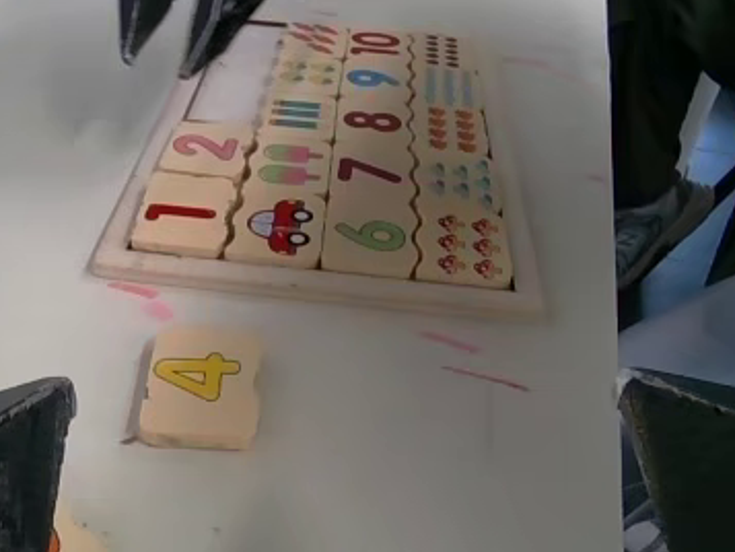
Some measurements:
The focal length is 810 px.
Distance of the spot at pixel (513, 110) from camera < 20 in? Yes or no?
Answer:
Yes.
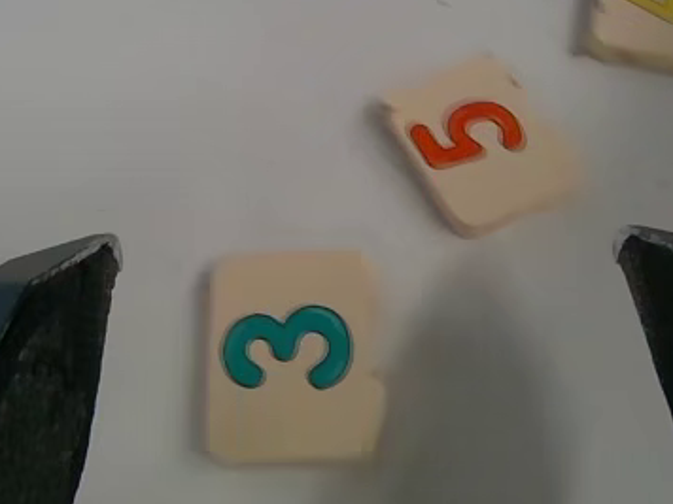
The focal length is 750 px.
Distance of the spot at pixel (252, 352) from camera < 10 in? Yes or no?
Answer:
Yes.
